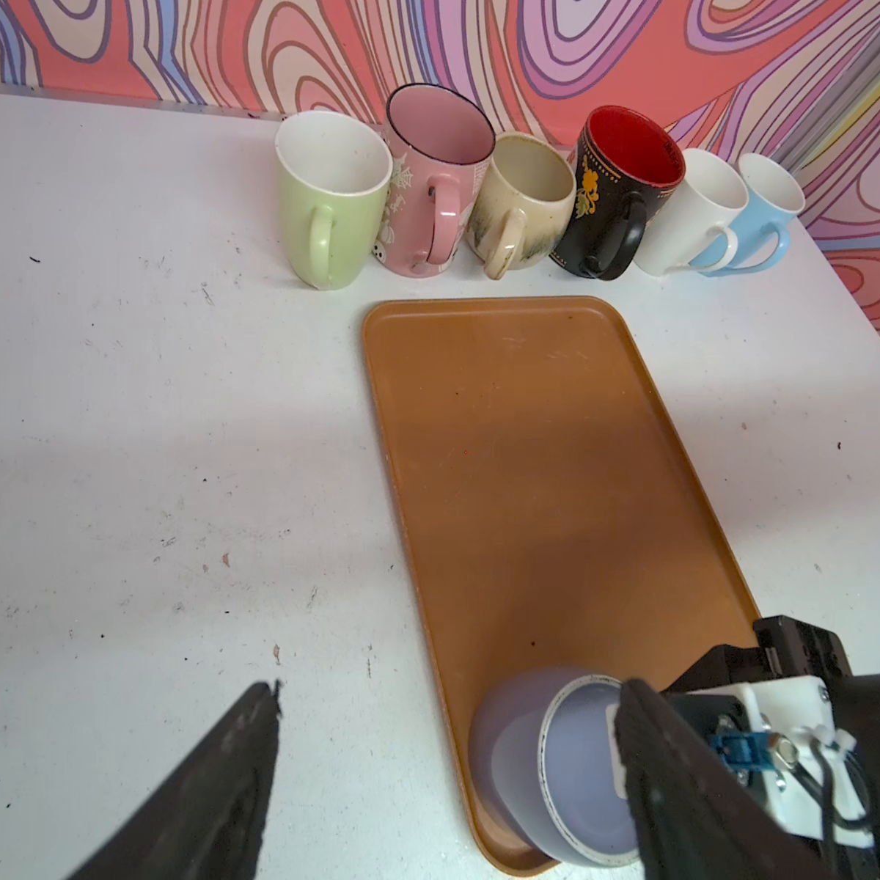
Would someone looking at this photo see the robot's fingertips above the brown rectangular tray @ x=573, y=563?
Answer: no
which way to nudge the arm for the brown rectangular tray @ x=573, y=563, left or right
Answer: right
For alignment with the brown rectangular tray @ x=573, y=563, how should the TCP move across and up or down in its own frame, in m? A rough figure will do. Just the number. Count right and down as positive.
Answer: 0.10, 0.16
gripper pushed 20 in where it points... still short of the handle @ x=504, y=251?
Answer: no
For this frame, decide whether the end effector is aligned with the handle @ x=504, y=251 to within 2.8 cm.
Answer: no
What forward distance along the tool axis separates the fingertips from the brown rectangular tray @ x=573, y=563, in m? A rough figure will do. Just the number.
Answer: 0.23
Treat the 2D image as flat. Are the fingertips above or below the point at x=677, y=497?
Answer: below
